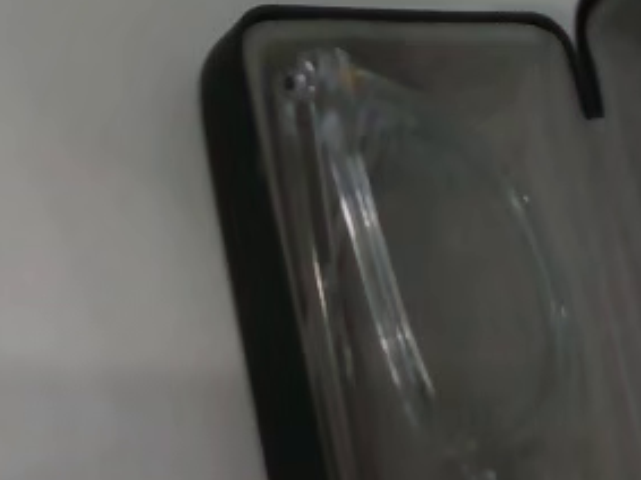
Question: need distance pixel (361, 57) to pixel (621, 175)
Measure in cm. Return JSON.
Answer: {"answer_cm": 4.6}

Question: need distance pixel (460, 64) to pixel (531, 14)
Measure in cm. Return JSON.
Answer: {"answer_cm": 1.8}

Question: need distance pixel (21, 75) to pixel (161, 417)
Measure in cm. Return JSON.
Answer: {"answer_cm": 5.6}

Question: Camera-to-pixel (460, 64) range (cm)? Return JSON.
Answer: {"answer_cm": 22.8}

